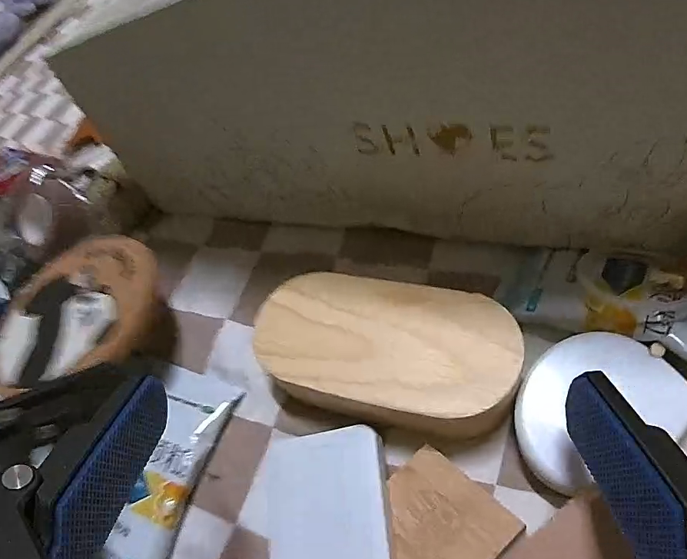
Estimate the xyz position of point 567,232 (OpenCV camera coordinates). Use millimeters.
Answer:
(78, -15, 152)

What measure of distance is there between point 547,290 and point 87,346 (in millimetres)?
174

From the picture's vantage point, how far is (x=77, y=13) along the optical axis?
62.8 cm

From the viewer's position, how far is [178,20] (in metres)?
0.134

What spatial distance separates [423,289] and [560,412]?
60 millimetres

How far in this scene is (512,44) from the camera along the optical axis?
0.102m

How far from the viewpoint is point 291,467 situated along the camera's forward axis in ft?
0.485

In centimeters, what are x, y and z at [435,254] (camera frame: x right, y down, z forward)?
(3.6, -1.0, 18.6)

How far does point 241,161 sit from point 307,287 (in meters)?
0.064

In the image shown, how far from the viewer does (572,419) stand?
0.106 m

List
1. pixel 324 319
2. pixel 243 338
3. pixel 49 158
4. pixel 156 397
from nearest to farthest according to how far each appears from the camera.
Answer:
pixel 156 397 < pixel 324 319 < pixel 243 338 < pixel 49 158

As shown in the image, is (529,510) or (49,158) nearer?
(529,510)

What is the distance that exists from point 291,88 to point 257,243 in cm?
9.2

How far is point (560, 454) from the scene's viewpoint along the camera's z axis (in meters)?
0.120

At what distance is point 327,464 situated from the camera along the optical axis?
14.4 cm

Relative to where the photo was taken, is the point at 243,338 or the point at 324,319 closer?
the point at 324,319

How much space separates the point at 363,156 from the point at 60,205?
0.588 ft

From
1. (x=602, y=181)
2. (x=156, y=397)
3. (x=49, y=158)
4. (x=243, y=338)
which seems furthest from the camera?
(x=49, y=158)

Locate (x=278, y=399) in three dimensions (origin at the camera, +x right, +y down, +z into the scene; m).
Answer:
(-0.024, 0.044, 0.170)

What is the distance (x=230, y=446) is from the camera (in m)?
0.164

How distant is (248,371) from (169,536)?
0.237 feet

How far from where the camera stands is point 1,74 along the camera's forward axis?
0.562 m

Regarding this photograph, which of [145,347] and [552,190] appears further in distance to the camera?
[145,347]
